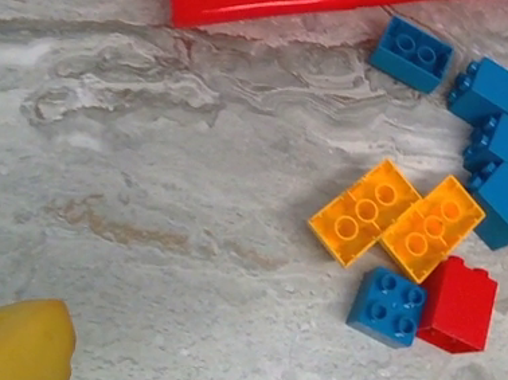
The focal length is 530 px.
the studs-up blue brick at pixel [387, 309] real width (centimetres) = 4
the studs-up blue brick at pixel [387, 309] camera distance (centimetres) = 27
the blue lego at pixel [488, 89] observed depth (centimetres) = 34
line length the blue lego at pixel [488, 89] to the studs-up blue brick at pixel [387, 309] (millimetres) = 158
